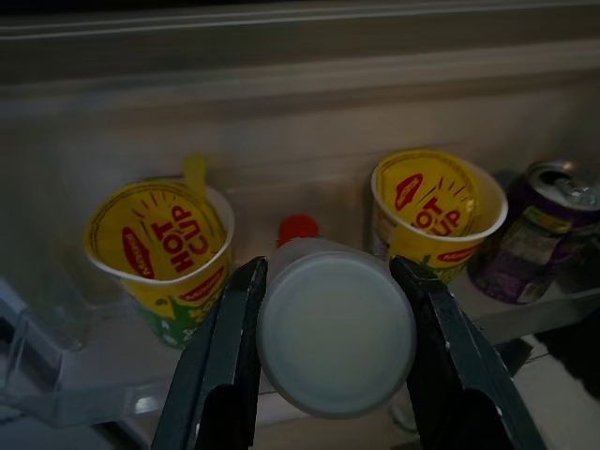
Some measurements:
real distance the point at [64, 299] to the point at [186, 357] ... 25.5 cm.
lens-to-point at [350, 390] distance ... 8.2 cm.
the point at [186, 357] z-depth ... 7.1 cm.
viewer distance to the point at [64, 299] ... 27.3 cm.
distance from the point at [265, 176] to the point at [202, 374] ... 20.5 cm.
true distance the point at [142, 296] to the point at [350, 390] ... 18.7 cm.
the point at [202, 374] range from camera ... 6.8 cm.
farther object (the point at [251, 338] | the point at [142, 296]) ... The point at [142, 296].
